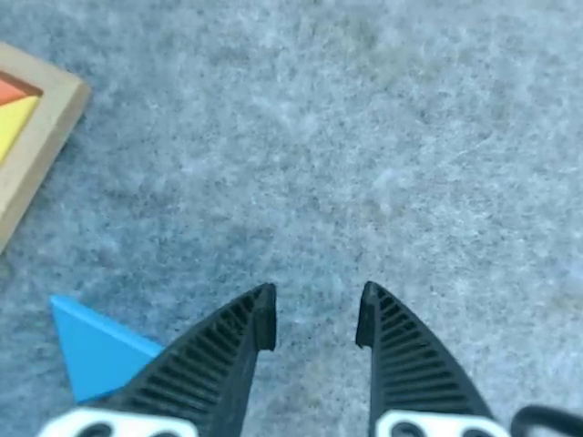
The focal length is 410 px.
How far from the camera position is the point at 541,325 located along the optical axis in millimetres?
134

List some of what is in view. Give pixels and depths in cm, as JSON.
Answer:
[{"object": "light blue triangle", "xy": [90, 350], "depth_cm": 12.5}]

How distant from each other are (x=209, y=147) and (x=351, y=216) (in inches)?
2.12

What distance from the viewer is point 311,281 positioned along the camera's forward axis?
0.444 feet

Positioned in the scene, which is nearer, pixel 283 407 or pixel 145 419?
pixel 145 419

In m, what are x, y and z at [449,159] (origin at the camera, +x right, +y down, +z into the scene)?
(0.051, -0.020, 0.141)

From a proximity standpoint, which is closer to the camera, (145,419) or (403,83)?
(145,419)

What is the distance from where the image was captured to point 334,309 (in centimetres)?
13.4

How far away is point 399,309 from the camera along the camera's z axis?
0.110m

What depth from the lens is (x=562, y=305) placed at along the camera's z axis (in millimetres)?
134

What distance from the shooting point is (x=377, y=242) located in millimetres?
137

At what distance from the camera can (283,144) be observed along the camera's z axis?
142 millimetres

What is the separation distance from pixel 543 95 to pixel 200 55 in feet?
0.396

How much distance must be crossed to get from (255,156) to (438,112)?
6.5 cm

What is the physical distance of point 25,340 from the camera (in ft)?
0.434

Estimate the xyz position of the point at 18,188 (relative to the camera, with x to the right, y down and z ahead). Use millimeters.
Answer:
(-90, -10, 131)

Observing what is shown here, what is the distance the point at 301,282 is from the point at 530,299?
7.5cm
